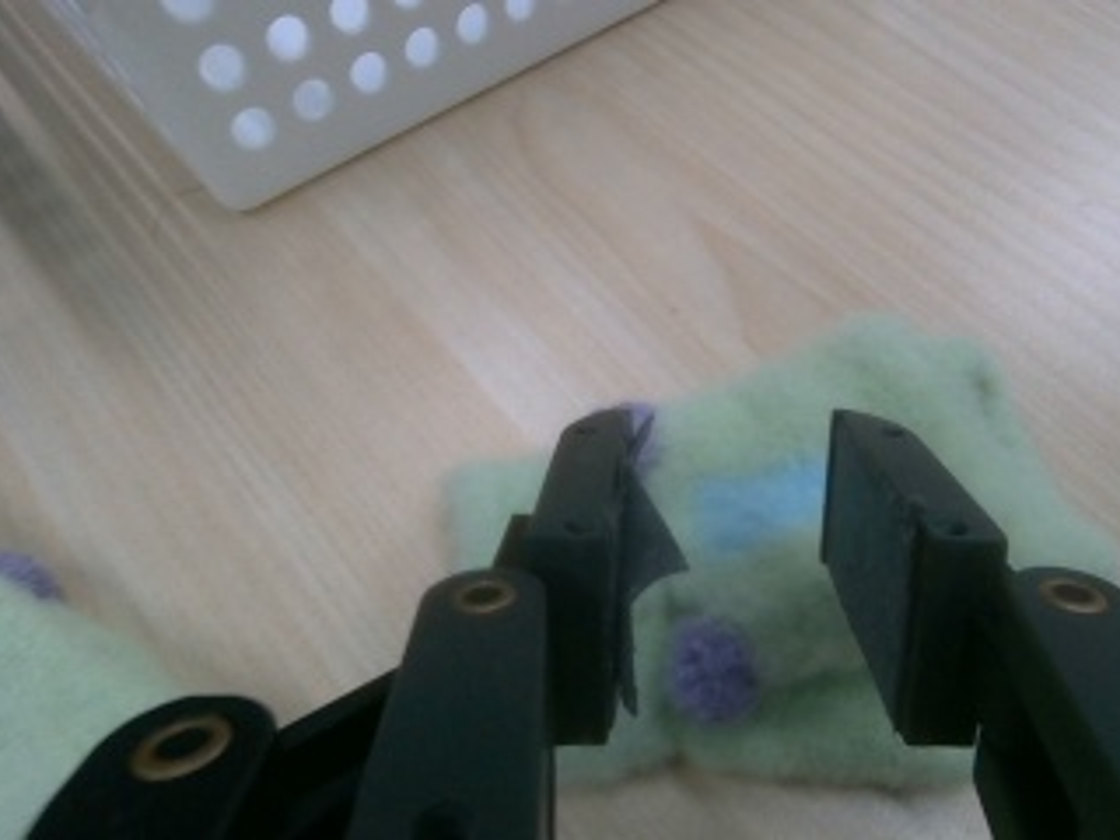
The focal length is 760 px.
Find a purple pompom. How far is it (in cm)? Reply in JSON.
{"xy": [708, 670], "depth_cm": 11.5}
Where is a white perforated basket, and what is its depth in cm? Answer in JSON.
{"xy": [271, 82], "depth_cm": 16.6}
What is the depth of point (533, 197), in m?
0.193
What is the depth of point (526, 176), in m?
0.197
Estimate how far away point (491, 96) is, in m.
0.211
